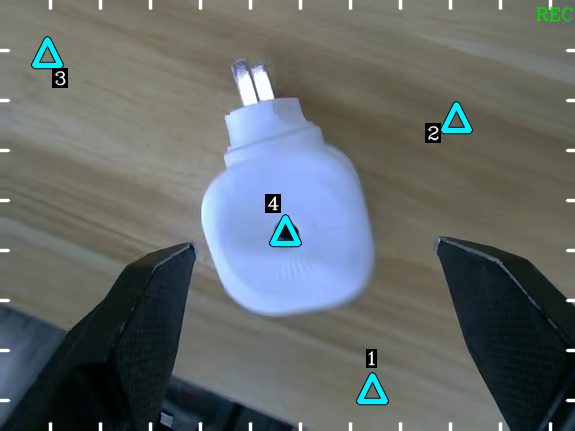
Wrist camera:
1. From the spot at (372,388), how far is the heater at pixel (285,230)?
11.2 centimetres.
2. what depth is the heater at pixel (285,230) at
11.1 centimetres.
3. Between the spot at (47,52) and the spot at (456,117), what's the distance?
16.6 centimetres.
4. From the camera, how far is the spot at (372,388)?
17.5 centimetres.
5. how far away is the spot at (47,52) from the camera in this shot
14.5 centimetres.
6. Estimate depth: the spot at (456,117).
13.1 centimetres.
